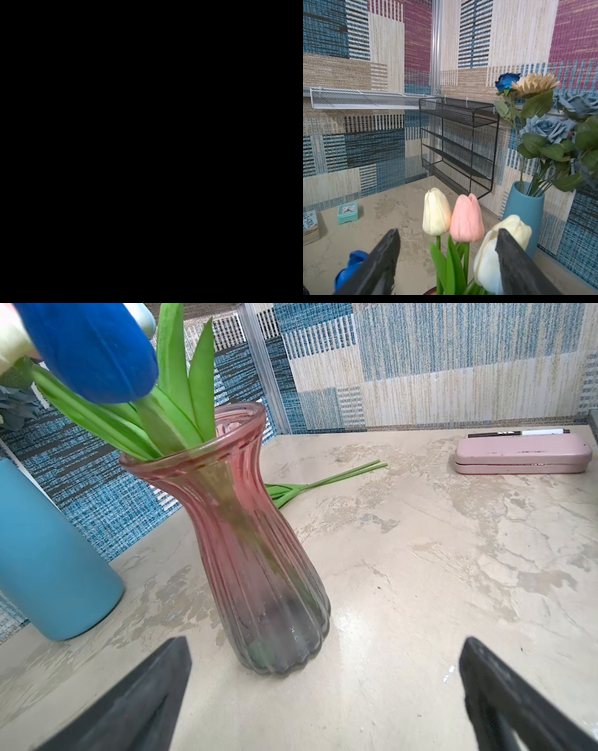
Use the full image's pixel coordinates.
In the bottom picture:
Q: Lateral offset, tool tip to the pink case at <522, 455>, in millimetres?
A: 298 millimetres right.
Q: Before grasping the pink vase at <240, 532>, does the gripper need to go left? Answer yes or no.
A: Yes.
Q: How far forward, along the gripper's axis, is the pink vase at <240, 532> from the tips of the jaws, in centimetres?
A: 10.8 centimetres.
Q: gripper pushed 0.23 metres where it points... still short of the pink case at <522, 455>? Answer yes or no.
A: Yes.
